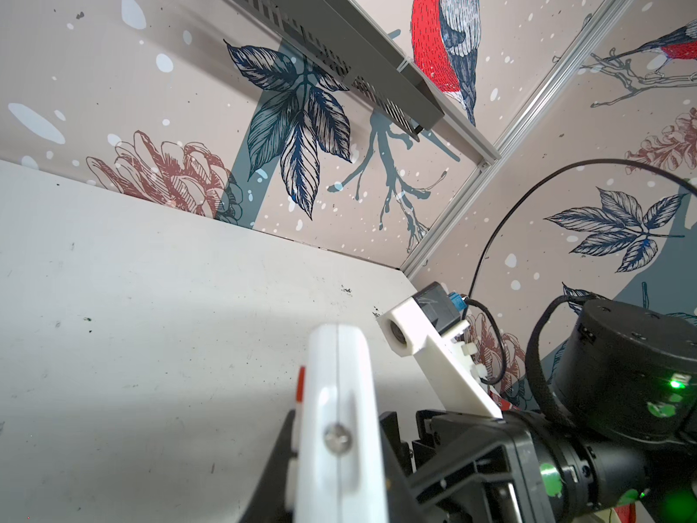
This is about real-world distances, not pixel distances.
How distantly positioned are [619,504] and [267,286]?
0.449 m

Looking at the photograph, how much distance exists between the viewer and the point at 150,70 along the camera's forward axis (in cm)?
42.3

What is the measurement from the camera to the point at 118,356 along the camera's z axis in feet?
0.927

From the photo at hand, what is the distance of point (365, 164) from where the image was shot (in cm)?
71.6

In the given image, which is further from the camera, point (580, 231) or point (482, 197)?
point (482, 197)

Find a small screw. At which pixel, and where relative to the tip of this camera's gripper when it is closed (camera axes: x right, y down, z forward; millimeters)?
(338, 437), offset (5, -17, -36)

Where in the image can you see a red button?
(299,389)

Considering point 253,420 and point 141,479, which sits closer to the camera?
point 141,479

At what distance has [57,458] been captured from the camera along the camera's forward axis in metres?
0.208

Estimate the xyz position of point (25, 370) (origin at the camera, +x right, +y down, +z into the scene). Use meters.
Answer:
(-0.272, 0.086, 0.231)

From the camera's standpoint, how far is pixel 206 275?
0.441 m

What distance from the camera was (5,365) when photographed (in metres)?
0.225

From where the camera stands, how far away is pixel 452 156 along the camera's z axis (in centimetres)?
83.1

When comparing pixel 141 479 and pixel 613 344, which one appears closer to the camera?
pixel 613 344

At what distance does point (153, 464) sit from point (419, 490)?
0.234 m

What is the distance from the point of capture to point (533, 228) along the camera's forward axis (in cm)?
77.8

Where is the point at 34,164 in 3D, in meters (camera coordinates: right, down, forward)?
(-0.480, -0.138, 0.414)

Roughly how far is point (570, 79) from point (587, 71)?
0.033 metres

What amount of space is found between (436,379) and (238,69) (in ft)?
1.730
